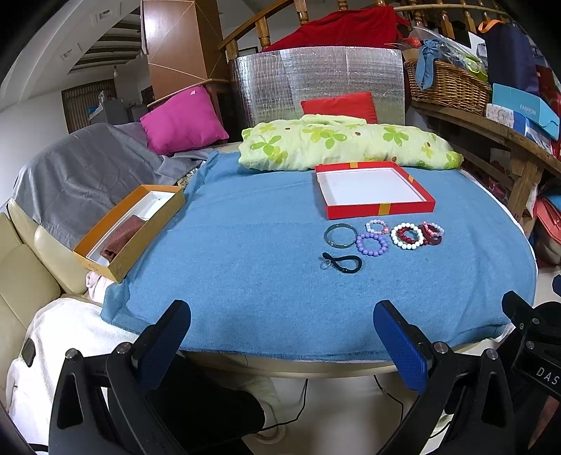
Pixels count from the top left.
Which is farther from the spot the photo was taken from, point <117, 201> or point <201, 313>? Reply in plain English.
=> Point <117, 201> is deeper.
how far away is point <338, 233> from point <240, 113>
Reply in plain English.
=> Around 44.8 inches.
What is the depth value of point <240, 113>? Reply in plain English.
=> That's 45.6 inches.
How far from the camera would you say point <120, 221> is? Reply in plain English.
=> It's about 20.4 inches away.
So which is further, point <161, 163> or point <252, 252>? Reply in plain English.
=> Point <161, 163>, I'd say.
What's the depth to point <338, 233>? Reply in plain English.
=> 16.0 inches from the camera.
